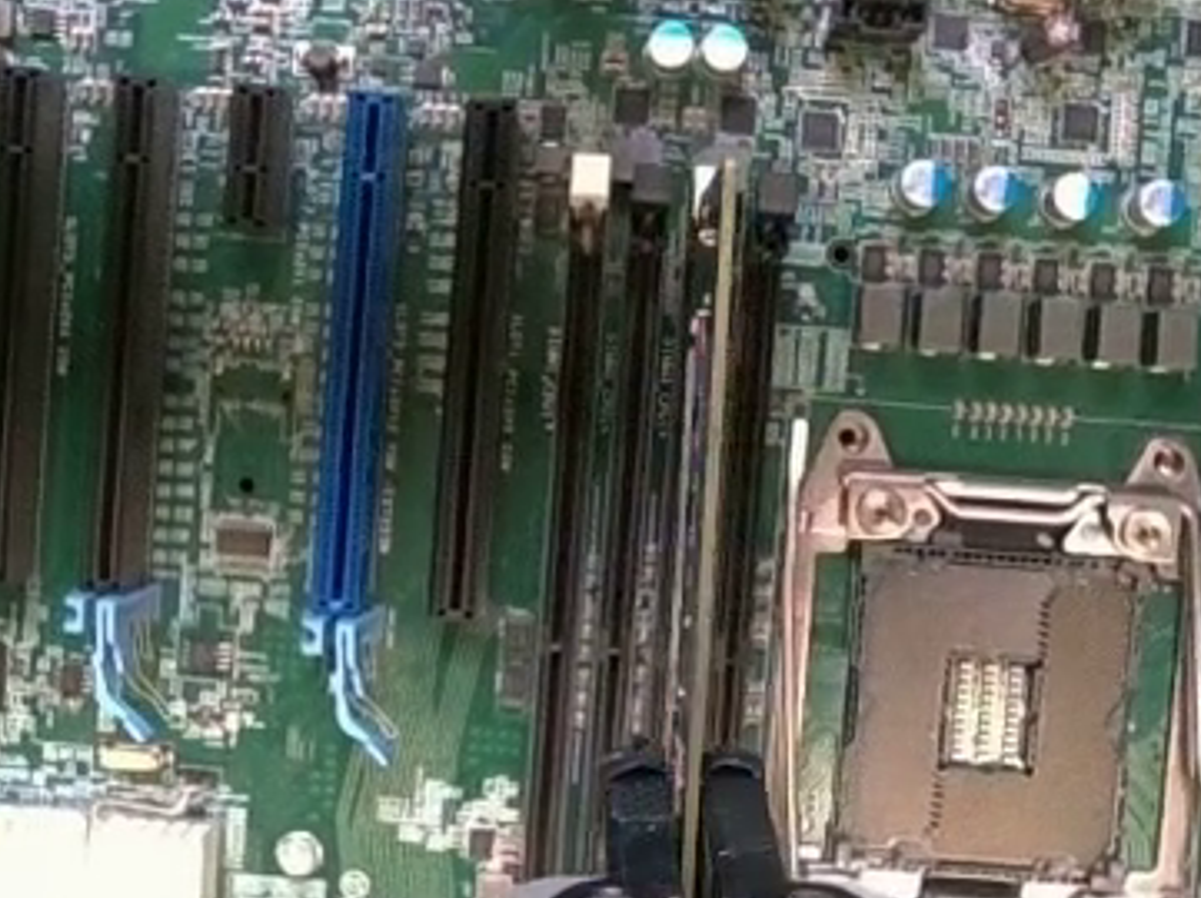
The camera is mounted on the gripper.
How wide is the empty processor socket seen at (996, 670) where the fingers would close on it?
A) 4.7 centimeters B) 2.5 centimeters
A)
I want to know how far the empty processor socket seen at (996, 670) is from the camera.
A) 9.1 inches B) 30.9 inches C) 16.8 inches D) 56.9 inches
A)
